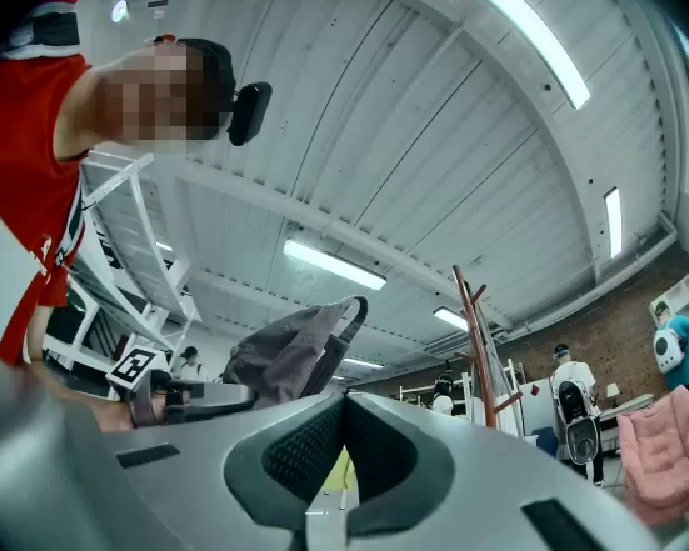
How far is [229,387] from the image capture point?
6.73 inches

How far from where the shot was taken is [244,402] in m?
0.16

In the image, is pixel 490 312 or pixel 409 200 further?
pixel 490 312

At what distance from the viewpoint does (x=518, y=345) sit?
267.7 centimetres

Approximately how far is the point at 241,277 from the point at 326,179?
218.3 cm

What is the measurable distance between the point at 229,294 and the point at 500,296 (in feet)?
15.30

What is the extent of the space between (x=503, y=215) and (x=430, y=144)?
1.08 m

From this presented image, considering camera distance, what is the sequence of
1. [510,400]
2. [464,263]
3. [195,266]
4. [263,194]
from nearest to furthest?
[510,400] < [263,194] < [464,263] < [195,266]

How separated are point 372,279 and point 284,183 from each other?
4.358 ft

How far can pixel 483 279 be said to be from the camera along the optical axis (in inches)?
90.85

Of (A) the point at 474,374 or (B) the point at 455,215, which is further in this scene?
(B) the point at 455,215

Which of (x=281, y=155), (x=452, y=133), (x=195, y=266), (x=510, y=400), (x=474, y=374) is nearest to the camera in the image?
(x=510, y=400)

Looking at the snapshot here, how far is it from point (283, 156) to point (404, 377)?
5.42m

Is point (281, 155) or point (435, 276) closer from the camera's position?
point (281, 155)

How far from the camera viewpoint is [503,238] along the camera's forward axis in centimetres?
177.3

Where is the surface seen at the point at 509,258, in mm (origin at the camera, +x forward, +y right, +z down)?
(1951, 2095, -262)

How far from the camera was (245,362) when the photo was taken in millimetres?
192

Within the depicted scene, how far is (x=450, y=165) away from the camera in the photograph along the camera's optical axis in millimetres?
1372

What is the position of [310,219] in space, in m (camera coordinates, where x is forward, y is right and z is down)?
(1.799, -0.327, -0.548)

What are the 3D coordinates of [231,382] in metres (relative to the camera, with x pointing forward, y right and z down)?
(0.186, -0.136, 0.126)

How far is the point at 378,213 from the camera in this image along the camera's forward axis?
1.84 meters

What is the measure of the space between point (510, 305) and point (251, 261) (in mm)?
4338

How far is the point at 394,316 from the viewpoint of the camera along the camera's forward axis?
3.33m
